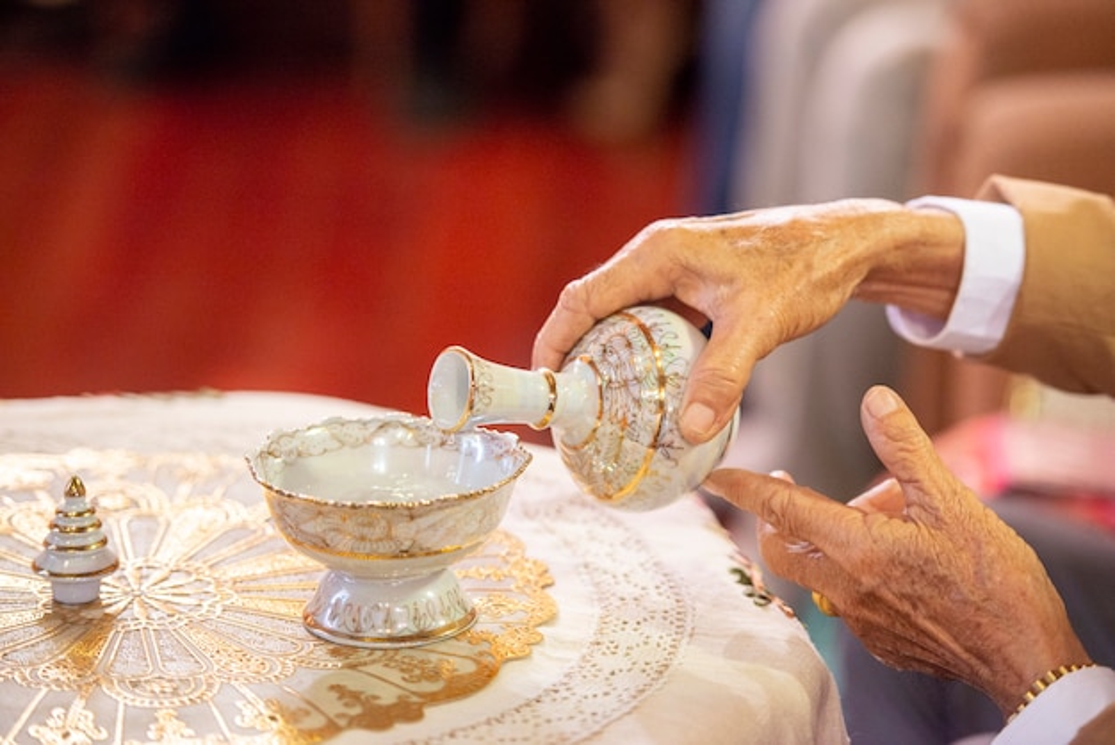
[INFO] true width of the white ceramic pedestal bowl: 0.10 m.
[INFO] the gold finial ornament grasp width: 0.03 m.
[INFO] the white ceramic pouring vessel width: 0.07 m.
